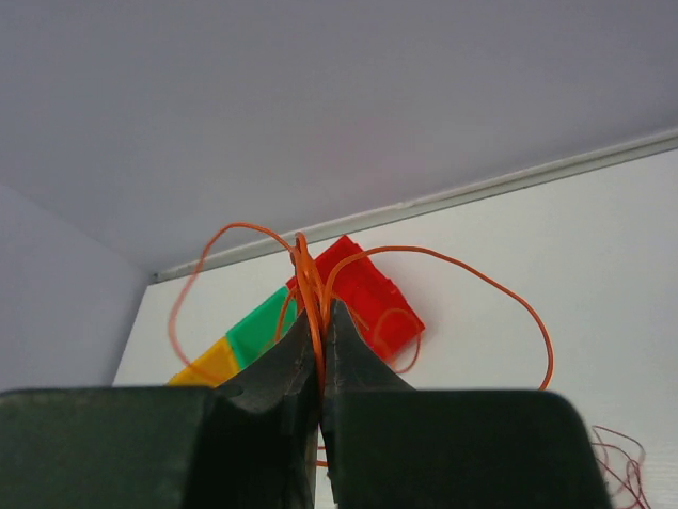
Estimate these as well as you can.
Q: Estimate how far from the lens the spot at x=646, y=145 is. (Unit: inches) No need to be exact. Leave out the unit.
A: 23
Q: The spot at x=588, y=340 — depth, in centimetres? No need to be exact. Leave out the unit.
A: 48
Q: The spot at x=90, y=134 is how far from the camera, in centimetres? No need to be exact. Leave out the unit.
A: 64
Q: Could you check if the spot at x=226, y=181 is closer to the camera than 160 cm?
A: yes
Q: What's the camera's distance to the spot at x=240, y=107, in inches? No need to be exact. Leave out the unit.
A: 23
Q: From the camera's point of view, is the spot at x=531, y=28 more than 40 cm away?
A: yes
